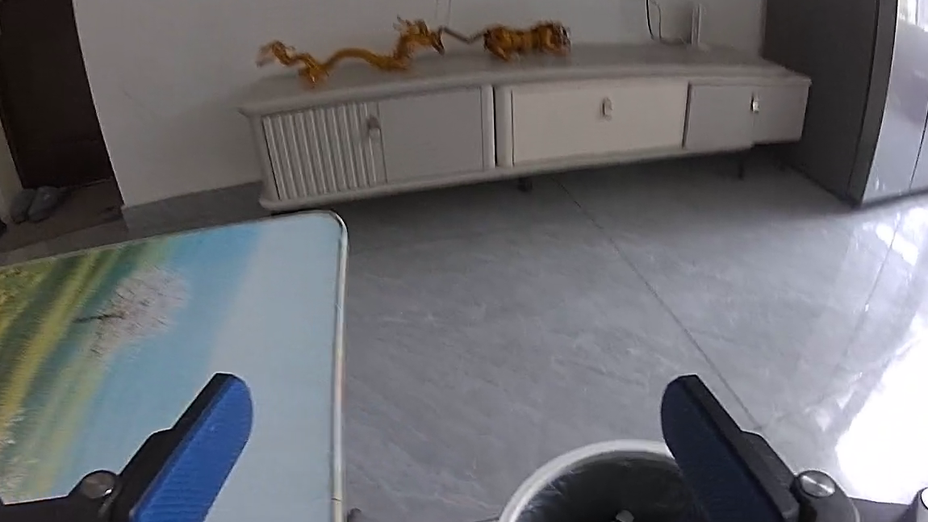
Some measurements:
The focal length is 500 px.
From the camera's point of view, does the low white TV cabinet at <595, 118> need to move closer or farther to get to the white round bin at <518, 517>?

closer

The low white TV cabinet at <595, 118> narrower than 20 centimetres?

no

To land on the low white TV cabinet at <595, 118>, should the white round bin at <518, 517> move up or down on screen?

up

